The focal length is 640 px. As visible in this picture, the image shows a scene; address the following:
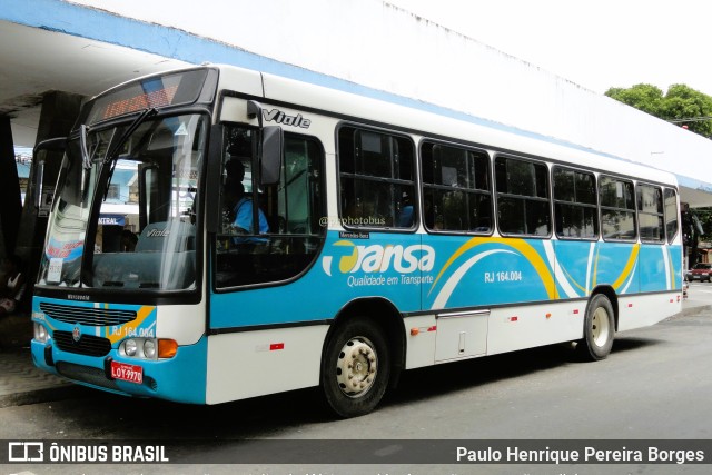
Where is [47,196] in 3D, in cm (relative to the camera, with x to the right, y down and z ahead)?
(-486, -65, 1010)

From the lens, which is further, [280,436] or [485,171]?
[485,171]

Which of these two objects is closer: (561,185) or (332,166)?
(332,166)

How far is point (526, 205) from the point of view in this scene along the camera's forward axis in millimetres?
8250

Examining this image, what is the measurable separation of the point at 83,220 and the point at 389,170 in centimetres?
287

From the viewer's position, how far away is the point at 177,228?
4.86m

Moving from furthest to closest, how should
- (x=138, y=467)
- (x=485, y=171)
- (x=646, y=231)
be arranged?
(x=646, y=231)
(x=485, y=171)
(x=138, y=467)

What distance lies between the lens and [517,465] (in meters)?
4.82

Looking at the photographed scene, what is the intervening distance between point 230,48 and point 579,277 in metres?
5.91

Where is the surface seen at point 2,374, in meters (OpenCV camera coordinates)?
(-3.96, 1.53, 7.19)

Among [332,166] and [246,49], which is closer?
[332,166]

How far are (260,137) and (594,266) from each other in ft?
20.7

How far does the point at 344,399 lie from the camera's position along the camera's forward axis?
19.3 feet

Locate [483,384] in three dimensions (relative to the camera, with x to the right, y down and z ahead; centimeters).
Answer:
(157, 181, 791)

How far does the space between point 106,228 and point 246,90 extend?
1.58 metres

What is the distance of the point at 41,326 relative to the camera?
5688 mm

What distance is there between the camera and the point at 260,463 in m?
4.78

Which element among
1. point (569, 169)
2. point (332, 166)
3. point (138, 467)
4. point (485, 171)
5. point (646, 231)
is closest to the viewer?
point (138, 467)

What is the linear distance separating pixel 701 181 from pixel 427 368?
69.5ft

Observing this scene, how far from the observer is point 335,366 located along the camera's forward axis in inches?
227

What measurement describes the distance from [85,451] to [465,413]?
137 inches

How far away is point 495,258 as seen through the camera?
7.64m

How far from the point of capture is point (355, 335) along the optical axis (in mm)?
6027
